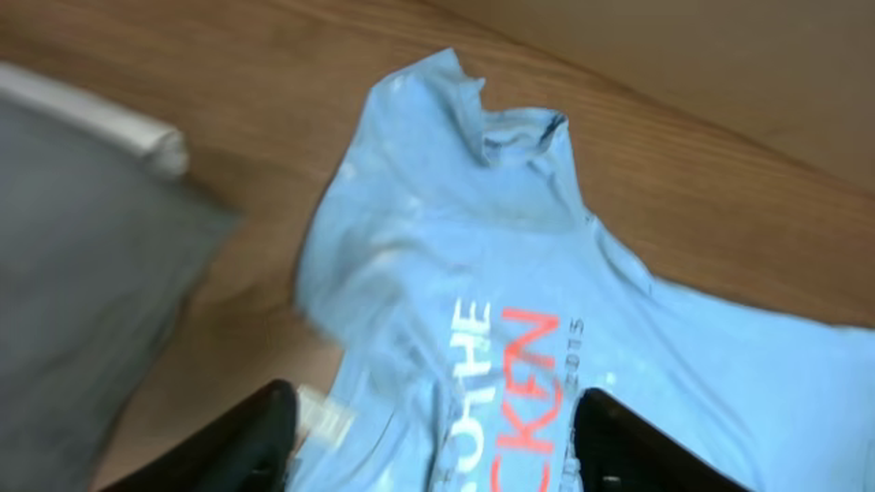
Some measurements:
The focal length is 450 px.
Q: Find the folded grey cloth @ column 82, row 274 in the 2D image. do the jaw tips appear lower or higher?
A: Lower.
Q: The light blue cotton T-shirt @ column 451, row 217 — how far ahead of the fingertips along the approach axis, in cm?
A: 27 cm.
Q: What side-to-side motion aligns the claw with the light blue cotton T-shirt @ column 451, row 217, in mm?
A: 10 mm to the right.
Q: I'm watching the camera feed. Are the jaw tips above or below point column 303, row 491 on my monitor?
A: Above.
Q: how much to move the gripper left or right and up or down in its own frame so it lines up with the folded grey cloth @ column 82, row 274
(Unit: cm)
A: 20 cm to the left, 5 cm down.
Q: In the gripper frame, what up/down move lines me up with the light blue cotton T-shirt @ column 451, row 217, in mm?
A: 68 mm down.
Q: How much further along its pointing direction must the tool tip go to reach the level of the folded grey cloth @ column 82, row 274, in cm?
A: 14 cm.
